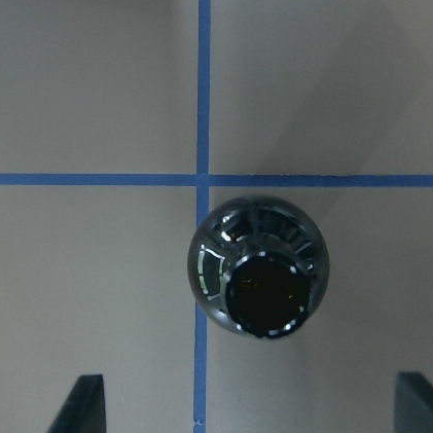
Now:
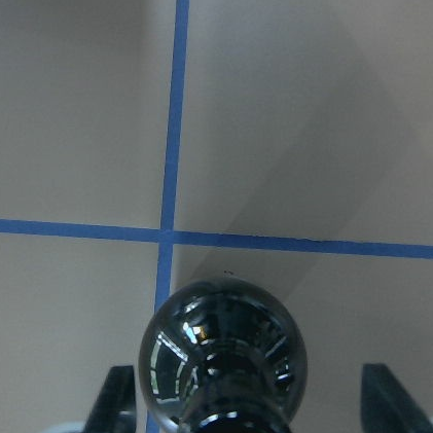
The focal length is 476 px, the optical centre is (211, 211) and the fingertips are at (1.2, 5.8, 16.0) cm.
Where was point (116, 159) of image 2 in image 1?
[153, 113]
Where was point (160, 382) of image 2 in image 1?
[208, 283]
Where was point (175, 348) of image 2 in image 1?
[216, 252]
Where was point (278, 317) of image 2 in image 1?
[304, 225]
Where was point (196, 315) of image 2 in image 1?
[232, 222]
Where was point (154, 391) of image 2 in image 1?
[204, 291]
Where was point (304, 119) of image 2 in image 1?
[325, 63]
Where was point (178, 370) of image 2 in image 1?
[220, 267]
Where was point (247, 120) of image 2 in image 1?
[271, 69]
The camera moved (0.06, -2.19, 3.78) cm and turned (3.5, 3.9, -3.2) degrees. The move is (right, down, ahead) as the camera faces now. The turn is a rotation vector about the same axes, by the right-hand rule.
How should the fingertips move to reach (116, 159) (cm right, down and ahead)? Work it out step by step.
In image 1: (153, 113)
Lens distortion: small
With the camera's turn undone = (153, 113) rotated by (-3.5, -3.9, 3.2) degrees = (125, 138)
Disparity in y = 138 - 159 = -21 px
Pixels from centre = 138 - 211 = -73 px
Depth = (focal length × move down - pixels from centre × move ahead) / disparity = (476 × (-2.19) - (-73) × 3.78) / (-21) = (-1042.44 - (-275.94)) / (-21) = -766.5 / (-21) = 36.5 cm
Right of the camera = (x - centre x) × depth / focal length = (116 - 211) × 36.5 / 476 = -7.3 cm
Down from the camera = (y - centre y) × depth / focal length = (159 - 211) × 36.5 / 476 = -4.0 cm
Offset = (right, down, depth) - fingertips = (-7.3, -4.0, 36.5) - (1.2, 5.8, 16.0) = (-8.5, -9.8, 20.5) cm
Between the fingers? no
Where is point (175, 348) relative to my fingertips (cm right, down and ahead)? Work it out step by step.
In image 1: (216, 252)
Lens distortion: small
With the camera's turn undone = (216, 252) rotated by (-3.5, -3.9, 3.2) degrees = (180, 281)
Disparity in y = 281 - 348 = -67 px
Pixels from centre = 281 - 211 = 70 px
Depth = (focal length × move down - pixels from centre × move ahead) / disparity = (476 × (-2.19) - 70 × 3.78) / (-67) = (-1042.44 - 264.6) / (-67) = -1307.04 / (-67) = 19.5 cm
Right of the camera = (x - centre x) × depth / focal length = (175 - 211) × 19.5 / 476 = -1.5 cm
Down from the camera = (y - centre y) × depth / focal length = (348 - 211) × 19.5 / 476 = 5.6 cm
Offset = (right, down, depth) - fingertips = (-1.5, 5.6, 19.5) - (1.2, 5.8, 16.0) = (-2.7, -0.2, 3.5) cm
Between the fingers? no
